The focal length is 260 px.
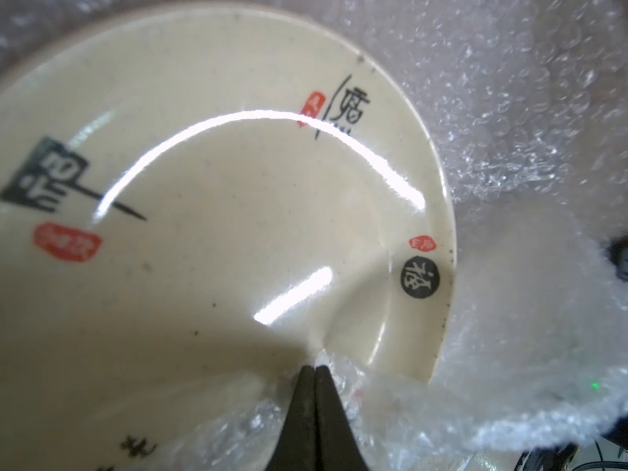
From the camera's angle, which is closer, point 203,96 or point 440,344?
point 203,96

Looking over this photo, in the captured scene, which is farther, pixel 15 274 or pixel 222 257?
pixel 222 257

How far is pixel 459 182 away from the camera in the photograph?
117mm

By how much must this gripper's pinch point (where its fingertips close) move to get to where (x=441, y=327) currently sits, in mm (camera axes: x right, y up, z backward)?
(51, 15, -10)

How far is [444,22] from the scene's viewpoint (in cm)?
9.5

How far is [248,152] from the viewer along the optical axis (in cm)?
7.1

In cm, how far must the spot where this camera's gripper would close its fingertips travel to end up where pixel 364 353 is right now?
2.2

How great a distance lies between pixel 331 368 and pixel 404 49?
108 mm

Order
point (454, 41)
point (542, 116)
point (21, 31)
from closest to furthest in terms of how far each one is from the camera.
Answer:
point (21, 31)
point (454, 41)
point (542, 116)

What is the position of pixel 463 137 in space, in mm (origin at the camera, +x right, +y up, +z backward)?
(64, 39, -112)

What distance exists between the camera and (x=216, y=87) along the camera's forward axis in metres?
0.06

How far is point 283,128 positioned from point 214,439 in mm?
84

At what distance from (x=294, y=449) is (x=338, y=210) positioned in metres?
0.06

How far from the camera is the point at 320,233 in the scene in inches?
3.40

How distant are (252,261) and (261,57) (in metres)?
0.05

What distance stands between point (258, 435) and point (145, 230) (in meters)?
0.07

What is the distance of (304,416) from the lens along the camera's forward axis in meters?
0.07

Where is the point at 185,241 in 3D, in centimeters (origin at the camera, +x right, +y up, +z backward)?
(-3.3, -0.2, -6.7)

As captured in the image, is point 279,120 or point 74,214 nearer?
point 74,214

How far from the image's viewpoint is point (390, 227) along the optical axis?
9.8 centimetres

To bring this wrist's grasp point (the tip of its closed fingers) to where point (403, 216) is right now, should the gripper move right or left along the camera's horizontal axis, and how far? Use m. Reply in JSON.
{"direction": "right", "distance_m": 0.033}

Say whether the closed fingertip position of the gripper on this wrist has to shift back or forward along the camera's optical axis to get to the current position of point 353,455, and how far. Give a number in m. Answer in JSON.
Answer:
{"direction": "back", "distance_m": 0.036}

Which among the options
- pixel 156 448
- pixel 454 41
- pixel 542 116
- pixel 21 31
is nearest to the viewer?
pixel 21 31

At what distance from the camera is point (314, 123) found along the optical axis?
7.7 cm

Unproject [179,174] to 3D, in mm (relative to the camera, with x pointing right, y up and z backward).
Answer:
(-33, 14, -64)

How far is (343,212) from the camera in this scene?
89mm

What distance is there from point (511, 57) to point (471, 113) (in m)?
0.03
